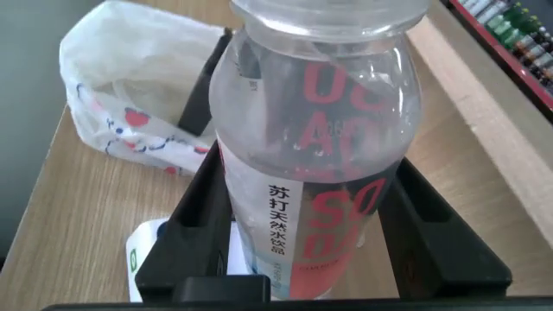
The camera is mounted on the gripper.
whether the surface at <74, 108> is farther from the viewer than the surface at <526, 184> yes
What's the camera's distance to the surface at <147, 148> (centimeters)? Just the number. 28.4
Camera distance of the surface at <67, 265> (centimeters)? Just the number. 24.2
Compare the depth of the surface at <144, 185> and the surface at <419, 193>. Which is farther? surface at <144, 185>
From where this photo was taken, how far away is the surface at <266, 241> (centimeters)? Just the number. 10.0
